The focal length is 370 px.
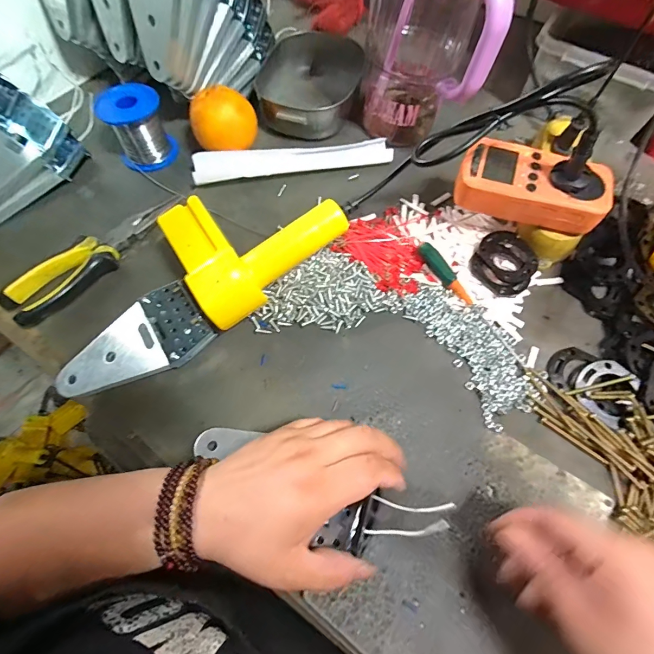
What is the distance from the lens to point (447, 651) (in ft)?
0.818

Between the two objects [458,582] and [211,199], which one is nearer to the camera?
[458,582]

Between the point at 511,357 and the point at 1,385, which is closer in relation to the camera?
the point at 511,357

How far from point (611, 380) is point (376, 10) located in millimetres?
397

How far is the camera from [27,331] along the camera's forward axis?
0.347 m

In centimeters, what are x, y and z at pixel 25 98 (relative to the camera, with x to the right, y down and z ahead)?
(-33.5, -25.3, 41.3)

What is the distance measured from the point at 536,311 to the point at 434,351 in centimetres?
10.9

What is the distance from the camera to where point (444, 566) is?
10.46 inches

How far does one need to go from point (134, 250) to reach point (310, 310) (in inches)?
7.80

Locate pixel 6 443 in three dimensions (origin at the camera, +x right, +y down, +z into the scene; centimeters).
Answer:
(-73.9, 27.0, 86.0)

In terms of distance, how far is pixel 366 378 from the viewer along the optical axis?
0.330m

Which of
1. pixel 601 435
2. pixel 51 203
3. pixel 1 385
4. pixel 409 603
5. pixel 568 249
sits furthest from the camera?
pixel 1 385

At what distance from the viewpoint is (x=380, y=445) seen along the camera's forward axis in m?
0.250

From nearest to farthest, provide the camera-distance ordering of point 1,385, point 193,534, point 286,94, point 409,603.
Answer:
point 193,534 → point 409,603 → point 286,94 → point 1,385

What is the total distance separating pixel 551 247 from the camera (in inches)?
14.06

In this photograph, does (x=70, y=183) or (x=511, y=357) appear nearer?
(x=511, y=357)

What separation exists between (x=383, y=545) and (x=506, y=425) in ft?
0.451

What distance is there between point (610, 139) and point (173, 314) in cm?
54.7

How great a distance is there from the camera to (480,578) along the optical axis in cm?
26.5

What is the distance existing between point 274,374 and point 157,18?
0.364 m

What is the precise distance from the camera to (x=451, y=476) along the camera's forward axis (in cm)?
28.9

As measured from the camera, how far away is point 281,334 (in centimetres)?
34.6

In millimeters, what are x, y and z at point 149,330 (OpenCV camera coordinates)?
(-152, 3, 321)
